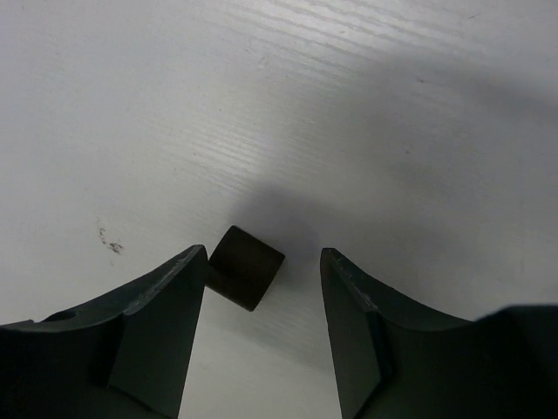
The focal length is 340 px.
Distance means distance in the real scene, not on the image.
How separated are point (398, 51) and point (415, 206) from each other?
0.060 m

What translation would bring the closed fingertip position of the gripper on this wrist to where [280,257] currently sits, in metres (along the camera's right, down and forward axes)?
(0.008, 0.003, 0.013)

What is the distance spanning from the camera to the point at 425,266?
15.0 centimetres

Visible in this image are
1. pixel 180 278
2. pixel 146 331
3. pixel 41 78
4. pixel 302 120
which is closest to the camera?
pixel 146 331

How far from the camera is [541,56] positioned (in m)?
0.114

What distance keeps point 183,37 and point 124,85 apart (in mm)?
36

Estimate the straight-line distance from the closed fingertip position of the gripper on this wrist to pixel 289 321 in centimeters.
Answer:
4.9

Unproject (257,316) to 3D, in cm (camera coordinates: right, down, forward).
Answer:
(-1.0, 5.4, 18.1)

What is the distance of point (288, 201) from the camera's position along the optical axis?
6.06 inches

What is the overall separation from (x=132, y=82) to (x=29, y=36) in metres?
0.054

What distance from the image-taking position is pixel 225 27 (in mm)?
134

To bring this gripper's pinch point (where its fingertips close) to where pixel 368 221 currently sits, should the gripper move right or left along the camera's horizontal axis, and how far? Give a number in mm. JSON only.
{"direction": "right", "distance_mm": 46}

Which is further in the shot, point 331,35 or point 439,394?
point 331,35

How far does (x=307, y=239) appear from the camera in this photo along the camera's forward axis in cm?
15.8

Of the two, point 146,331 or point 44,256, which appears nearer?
point 146,331

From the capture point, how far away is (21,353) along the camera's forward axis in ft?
0.154

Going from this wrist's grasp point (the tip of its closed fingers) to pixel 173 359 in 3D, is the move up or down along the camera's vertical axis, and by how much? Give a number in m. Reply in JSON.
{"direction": "down", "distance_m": 0.027}

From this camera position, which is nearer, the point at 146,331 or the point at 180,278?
the point at 146,331

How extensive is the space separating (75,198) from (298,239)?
0.122 metres

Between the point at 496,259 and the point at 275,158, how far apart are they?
10.3cm

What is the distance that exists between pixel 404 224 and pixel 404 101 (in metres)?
0.050

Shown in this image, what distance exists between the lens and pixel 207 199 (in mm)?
163

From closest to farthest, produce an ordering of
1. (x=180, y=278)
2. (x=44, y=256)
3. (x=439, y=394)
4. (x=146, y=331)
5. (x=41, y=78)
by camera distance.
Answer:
(x=439, y=394) → (x=146, y=331) → (x=180, y=278) → (x=41, y=78) → (x=44, y=256)

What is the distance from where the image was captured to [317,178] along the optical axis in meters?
0.147

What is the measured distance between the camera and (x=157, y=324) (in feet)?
0.298

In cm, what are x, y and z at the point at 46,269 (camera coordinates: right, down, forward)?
(-14.0, 3.3, 20.6)

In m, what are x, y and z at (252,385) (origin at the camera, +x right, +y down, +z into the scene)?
(-0.014, 0.100, 0.200)
